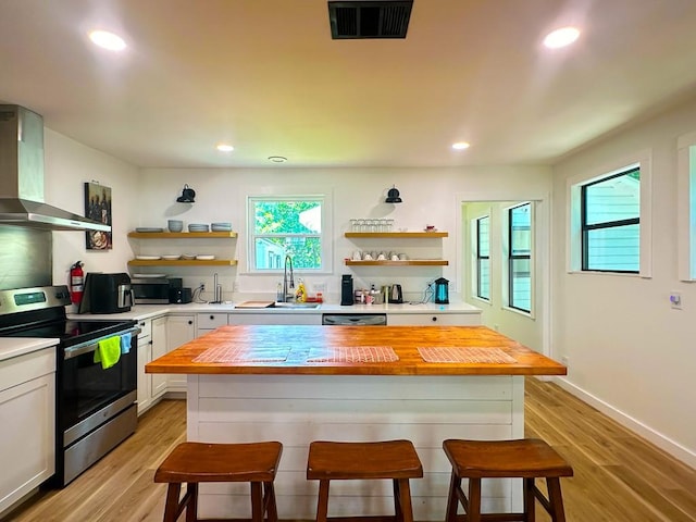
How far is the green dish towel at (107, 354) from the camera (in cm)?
266.2
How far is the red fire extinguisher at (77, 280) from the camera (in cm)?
332.5
